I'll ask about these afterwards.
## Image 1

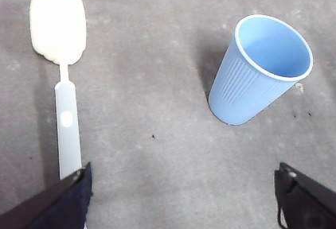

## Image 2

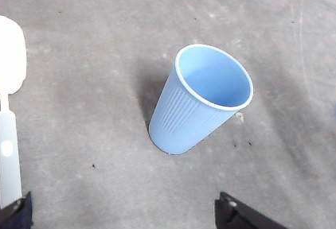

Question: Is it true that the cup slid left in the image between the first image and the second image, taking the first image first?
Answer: yes

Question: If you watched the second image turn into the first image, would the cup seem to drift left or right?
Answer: right

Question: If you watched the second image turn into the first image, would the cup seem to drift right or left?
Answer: right

